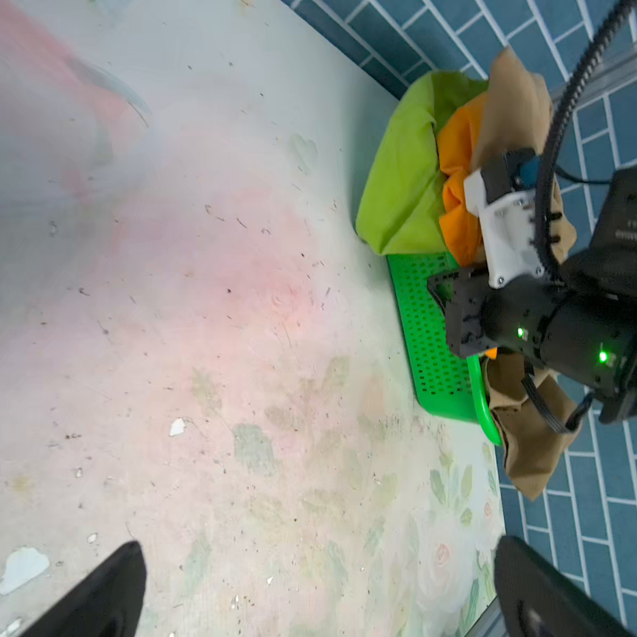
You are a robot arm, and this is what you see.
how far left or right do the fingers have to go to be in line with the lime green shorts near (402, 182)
right 3.6 inches
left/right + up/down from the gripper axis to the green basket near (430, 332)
right 5.4 inches and down 3.6 inches
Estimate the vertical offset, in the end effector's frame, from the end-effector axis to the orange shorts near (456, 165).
up 3.1 inches
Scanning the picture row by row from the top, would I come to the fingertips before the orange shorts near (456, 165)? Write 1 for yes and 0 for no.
0
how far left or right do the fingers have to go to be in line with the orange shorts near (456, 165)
right 5.2 inches
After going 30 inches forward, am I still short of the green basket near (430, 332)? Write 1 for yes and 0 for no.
0
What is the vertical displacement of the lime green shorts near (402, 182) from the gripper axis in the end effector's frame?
up 2.4 inches
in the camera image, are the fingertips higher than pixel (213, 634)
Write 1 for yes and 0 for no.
1
